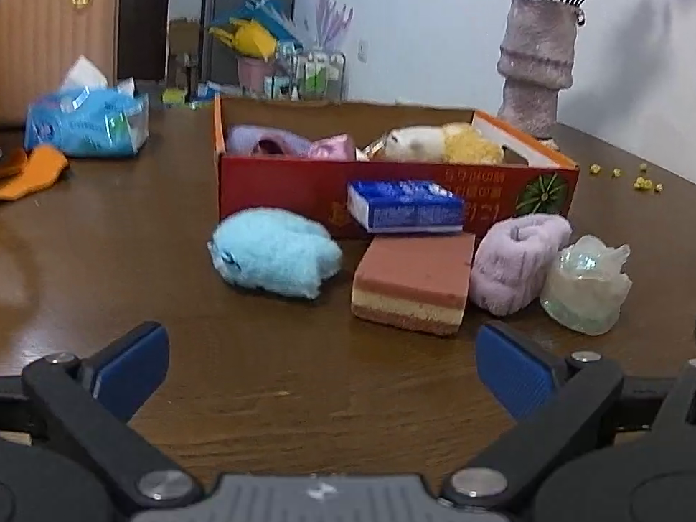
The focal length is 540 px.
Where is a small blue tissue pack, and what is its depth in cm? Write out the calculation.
Position in the image: (381, 204)
Edges: (348, 207), (463, 207)
Size in pixels = 463 - 348 = 115 px
True size ≈ 8.3 cm
Depth = focal length · true size / size in pixels = 540 · 8.3 / 115 = 39.0 cm
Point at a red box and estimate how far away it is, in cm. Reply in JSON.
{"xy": [536, 179], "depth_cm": 44.4}
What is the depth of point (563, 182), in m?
0.453
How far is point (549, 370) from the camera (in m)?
0.101
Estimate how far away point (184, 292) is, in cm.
33.8
